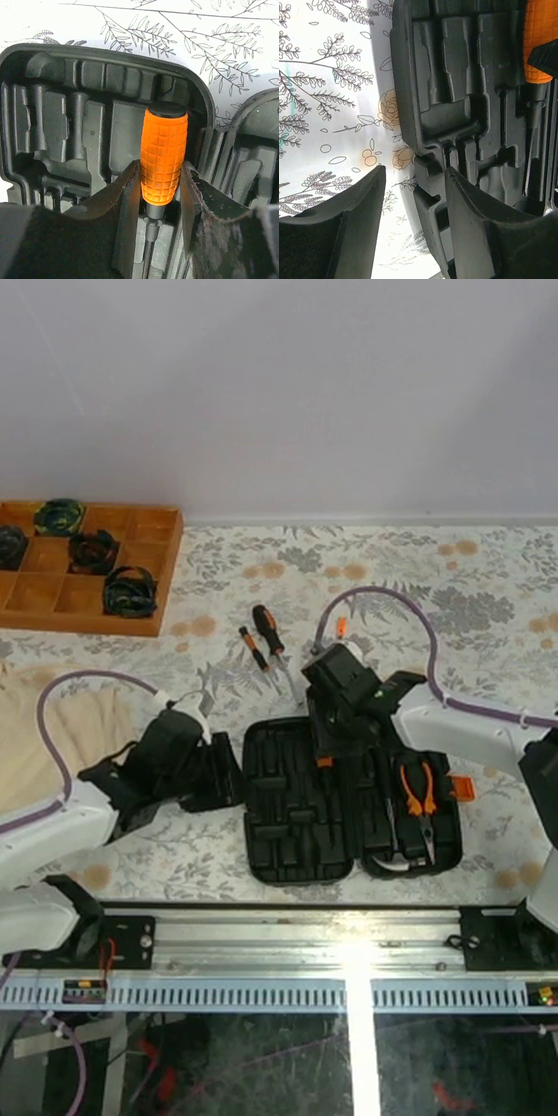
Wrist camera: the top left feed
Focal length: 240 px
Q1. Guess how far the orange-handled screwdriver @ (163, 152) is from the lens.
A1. Roughly 5.0 in.

